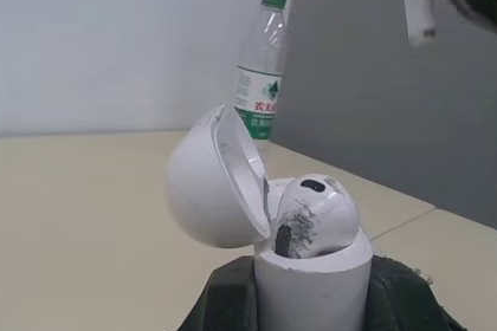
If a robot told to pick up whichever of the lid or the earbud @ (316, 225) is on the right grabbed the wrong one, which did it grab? the lid
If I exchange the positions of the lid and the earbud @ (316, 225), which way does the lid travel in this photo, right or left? right
